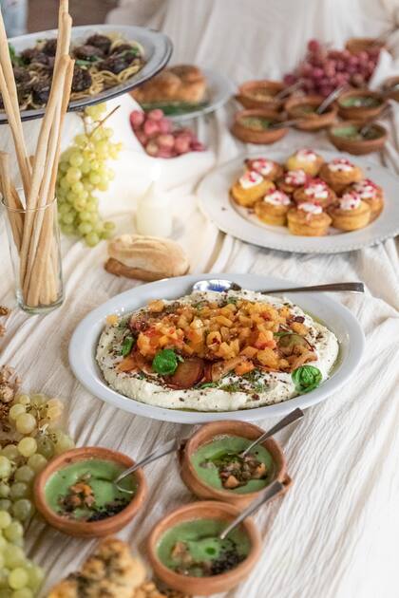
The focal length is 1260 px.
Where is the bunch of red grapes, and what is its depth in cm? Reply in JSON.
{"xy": [332, 68], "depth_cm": 235.4}
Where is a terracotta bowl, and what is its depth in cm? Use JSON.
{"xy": [85, 525], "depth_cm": 130.0}
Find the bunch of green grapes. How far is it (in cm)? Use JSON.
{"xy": [86, 177], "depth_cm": 180.5}
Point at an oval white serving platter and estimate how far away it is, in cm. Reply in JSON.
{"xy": [183, 288], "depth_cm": 169.4}
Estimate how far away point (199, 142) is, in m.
2.137
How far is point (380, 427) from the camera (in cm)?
148.7
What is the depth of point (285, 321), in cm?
156.7
